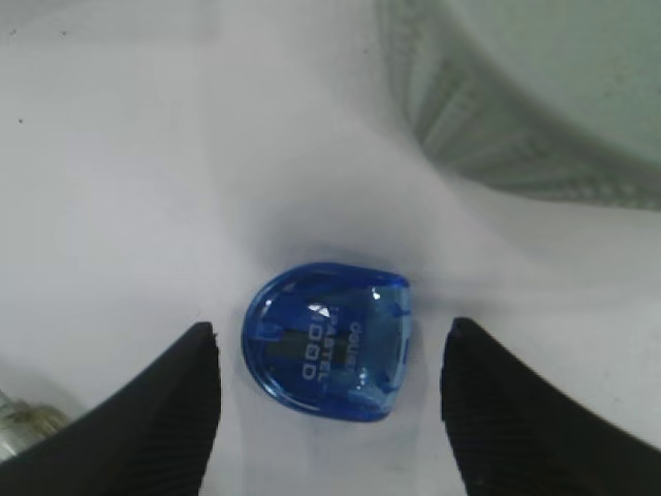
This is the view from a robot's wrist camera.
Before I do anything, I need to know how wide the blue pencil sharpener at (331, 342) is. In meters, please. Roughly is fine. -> 0.04 m
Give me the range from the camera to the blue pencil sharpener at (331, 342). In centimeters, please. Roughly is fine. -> 12 cm
